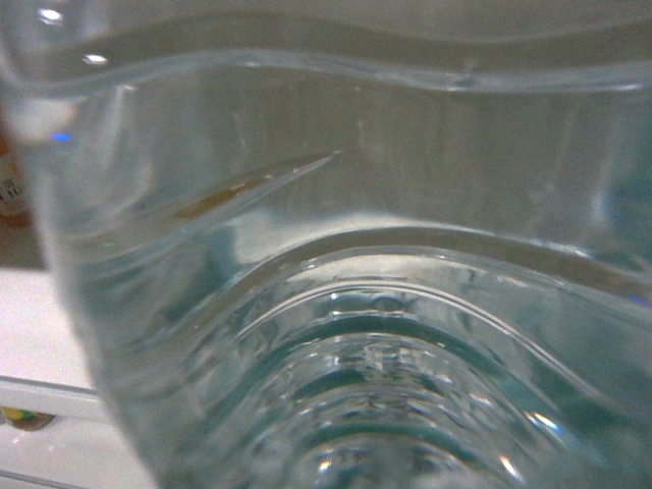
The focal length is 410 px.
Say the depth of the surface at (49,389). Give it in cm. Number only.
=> 37.8
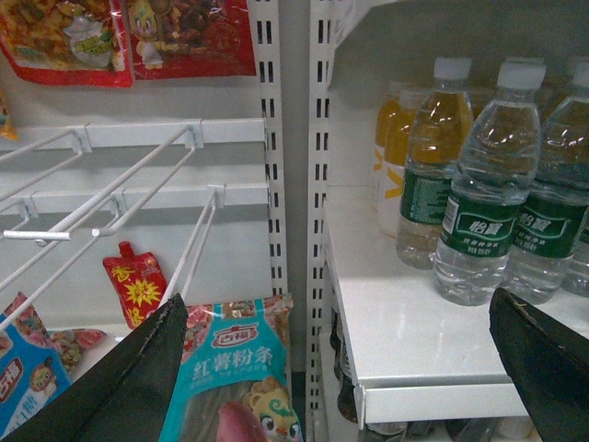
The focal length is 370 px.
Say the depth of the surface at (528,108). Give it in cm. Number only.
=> 29.6
